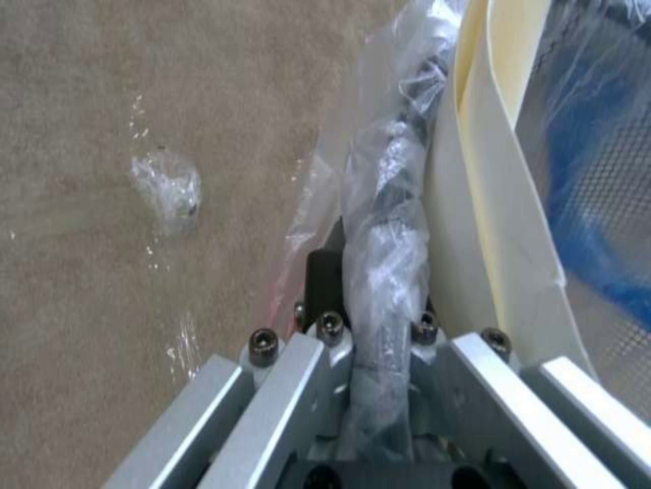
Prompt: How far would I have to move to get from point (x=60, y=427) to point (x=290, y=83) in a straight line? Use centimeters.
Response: My estimate is 56.5 centimetres.

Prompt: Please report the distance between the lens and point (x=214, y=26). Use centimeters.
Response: Approximately 66.0 centimetres.

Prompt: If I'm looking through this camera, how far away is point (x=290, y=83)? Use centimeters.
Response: Approximately 69.3 centimetres.

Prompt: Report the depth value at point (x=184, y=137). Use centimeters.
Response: Around 55.1 centimetres.

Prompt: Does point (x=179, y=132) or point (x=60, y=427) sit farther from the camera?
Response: Point (x=179, y=132), I'd say.

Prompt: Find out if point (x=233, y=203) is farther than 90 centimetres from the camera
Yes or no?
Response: no

